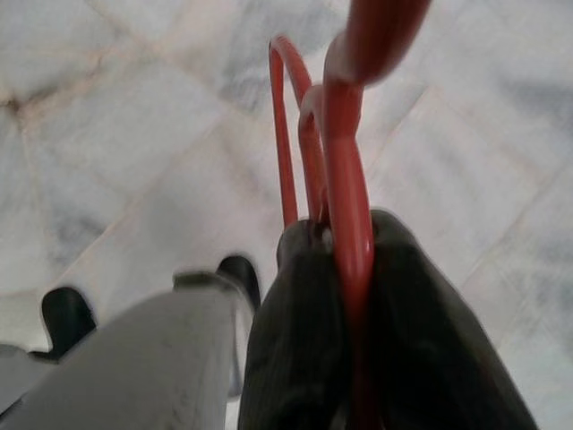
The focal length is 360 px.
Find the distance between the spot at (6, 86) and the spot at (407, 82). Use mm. 684 millimetres
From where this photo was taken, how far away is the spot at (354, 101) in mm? 68 millimetres
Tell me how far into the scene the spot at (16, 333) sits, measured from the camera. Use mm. 594 millimetres
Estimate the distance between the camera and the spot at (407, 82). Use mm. 626 millimetres
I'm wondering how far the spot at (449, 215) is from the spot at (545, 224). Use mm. 180 millimetres
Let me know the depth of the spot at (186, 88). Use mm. 610 millimetres
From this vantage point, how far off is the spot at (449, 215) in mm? 630 millimetres
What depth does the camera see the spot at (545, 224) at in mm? 643 millimetres
